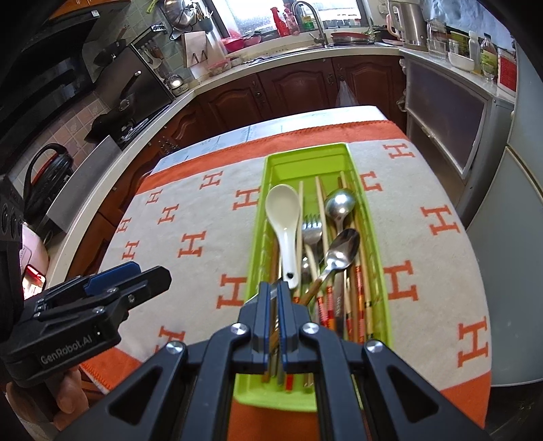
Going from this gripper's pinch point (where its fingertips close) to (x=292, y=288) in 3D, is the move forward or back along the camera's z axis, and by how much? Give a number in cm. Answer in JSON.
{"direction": "forward", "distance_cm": 6.0}

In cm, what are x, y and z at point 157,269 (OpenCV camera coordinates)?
(-8.2, 2.6, 13.0)

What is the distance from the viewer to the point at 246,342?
7.7 centimetres

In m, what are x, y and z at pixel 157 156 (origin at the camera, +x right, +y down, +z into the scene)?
(-0.445, -0.298, 0.676)

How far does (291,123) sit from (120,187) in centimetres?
54.4

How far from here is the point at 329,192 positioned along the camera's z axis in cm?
27.4

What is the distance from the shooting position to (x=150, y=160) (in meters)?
0.64

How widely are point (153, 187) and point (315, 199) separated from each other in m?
0.43

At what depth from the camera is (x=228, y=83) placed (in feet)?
2.73

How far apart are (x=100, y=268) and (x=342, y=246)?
19.99 inches

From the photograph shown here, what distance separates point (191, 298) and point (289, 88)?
1015 mm

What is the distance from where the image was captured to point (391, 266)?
0.19 meters

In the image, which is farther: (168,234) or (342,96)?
(342,96)

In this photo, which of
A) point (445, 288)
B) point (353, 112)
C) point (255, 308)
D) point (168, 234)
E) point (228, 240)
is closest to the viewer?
point (255, 308)

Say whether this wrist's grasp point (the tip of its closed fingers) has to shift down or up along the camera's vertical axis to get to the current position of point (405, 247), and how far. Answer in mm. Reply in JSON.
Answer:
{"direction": "up", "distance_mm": 22}

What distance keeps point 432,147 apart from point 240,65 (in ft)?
3.76

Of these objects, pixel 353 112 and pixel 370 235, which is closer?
pixel 370 235

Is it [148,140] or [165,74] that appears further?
[165,74]

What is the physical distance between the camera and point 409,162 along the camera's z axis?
26.3 centimetres

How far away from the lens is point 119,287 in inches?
4.09

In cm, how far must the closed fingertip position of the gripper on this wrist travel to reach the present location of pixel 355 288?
9.5

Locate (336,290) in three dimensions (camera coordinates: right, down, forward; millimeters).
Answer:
(61, 53, 185)

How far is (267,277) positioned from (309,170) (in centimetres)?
17.2

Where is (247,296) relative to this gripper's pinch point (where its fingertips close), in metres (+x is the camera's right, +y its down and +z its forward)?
(-0.022, 0.018, 0.044)

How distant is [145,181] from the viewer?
1.713 feet

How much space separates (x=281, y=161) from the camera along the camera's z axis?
0.960 ft

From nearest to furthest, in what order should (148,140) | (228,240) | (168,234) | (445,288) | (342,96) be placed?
(445,288) < (228,240) < (168,234) < (148,140) < (342,96)
